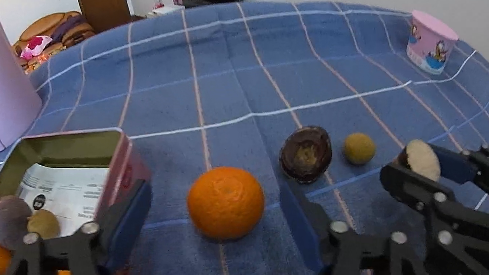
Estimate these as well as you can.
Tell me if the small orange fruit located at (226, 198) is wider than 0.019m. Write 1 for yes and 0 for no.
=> 1
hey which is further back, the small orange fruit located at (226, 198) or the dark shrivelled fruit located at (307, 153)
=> the dark shrivelled fruit
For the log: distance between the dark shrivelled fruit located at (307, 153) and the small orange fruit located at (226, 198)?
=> 6.8cm
